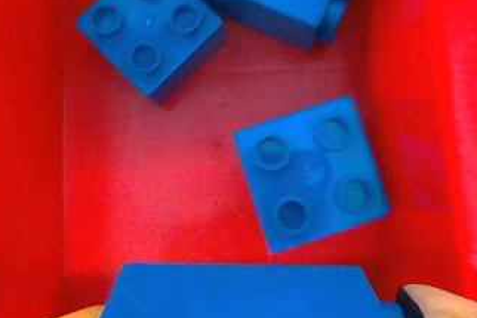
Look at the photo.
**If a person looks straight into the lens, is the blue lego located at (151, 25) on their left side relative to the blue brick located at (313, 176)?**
No.

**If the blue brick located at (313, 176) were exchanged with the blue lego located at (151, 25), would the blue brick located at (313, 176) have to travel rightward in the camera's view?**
No.

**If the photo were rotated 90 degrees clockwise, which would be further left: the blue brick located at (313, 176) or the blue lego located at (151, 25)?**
The blue brick.

